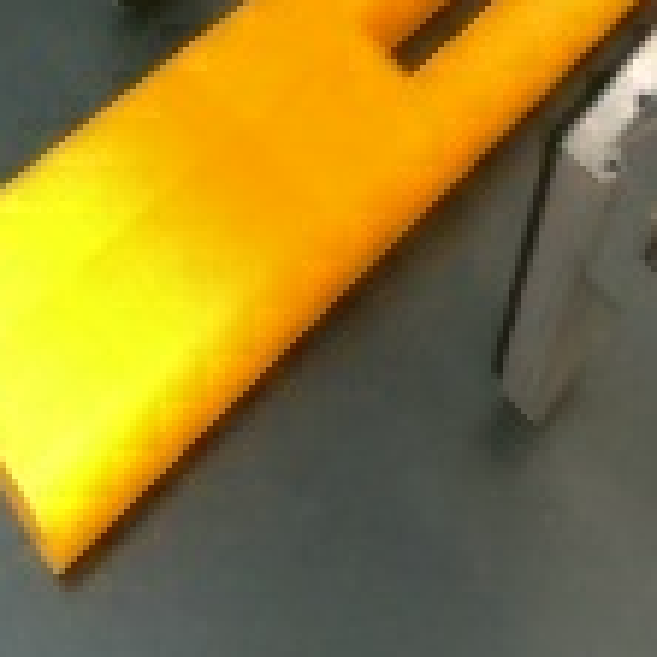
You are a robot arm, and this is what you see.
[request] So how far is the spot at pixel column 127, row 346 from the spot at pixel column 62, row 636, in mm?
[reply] 29 millimetres.
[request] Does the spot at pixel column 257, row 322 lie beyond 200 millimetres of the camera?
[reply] Nope.
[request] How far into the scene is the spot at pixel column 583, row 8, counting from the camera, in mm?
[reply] 159 millimetres.
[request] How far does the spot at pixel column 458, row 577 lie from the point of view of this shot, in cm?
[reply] 12.6 centimetres.
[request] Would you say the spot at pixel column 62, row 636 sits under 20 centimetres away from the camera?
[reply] Yep.
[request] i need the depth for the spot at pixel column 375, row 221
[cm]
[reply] 13.7 centimetres.
